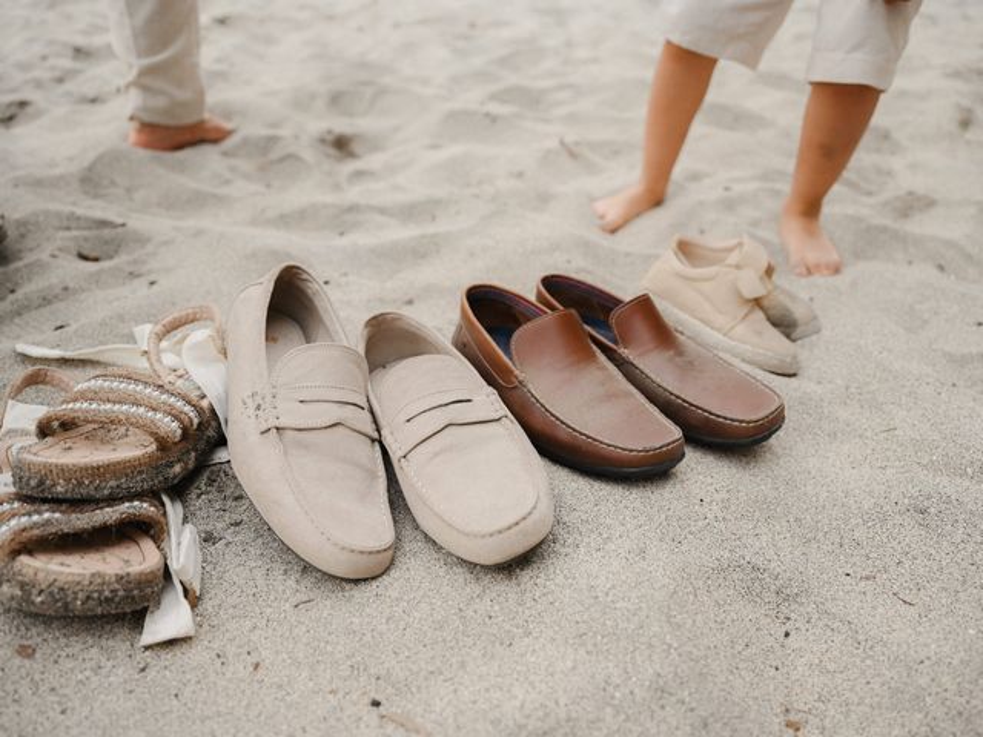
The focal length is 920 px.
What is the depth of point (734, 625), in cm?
57.3
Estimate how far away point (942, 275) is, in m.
0.960
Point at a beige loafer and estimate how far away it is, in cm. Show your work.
Position in the image: (306, 427)
Edge pixels: (266, 277), (349, 578)
Apparent size = √((349 - 266)² + (578 - 277)²) = 312 px
True size ≈ 20.8 cm
Distance from the camera = focal length · true size / apparent size = 920 · 20.8 / 312 = 61.3 cm
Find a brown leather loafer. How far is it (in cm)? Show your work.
Position in the image: (671, 366)
Edge pixels: (546, 277), (770, 436)
Apparent size = √((770 - 546)² + (436 - 277)²) = 275 px
True size ≈ 21.6 cm
Distance from the camera = focal length · true size / apparent size = 920 · 21.6 / 275 = 72.3 cm
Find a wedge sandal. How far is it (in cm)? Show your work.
Position in the image: (119, 429)
Edge pixels: (14, 484), (217, 324)
Apparent size = √((217 - 14)² + (484 - 324)²) = 258 px
True size ≈ 16.6 cm
Distance from the camera = focal length · true size / apparent size = 920 · 16.6 / 258 = 59.2 cm
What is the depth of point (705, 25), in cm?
89.3
